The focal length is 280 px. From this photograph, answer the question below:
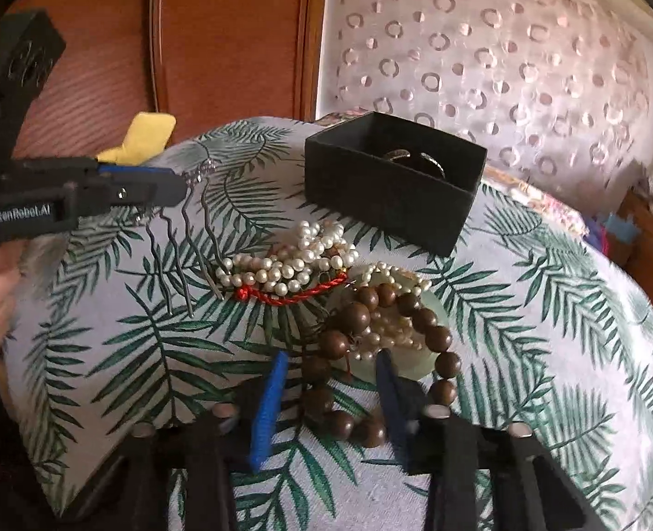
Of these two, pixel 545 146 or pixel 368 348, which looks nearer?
pixel 368 348

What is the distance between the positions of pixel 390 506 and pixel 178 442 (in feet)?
0.30

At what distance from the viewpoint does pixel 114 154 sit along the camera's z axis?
440 millimetres

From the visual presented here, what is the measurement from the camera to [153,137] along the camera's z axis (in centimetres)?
49.9

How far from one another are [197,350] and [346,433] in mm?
88

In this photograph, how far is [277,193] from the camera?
24.6 cm

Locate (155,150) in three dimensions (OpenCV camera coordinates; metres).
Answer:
(-0.389, -0.271, 0.527)

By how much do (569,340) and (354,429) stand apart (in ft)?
0.57

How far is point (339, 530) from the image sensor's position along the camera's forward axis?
0.08m

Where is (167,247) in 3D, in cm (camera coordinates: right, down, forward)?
(-12.1, -1.6, 19.2)

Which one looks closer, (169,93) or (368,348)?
(368,348)

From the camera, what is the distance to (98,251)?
188 mm

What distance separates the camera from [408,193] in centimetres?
18.0

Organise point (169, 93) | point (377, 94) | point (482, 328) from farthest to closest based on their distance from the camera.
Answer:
point (377, 94) → point (169, 93) → point (482, 328)

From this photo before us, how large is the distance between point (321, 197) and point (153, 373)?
174 mm

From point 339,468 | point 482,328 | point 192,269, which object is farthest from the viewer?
point 192,269

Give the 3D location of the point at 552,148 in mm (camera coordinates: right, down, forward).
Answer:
(1488, -816, 1320)

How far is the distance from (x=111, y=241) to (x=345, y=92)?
87.78 inches

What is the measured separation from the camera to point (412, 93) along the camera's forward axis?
1687mm

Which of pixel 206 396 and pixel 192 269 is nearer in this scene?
pixel 206 396

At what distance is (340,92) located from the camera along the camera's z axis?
1.97 m

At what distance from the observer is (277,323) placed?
0.498ft

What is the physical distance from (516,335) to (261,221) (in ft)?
0.66
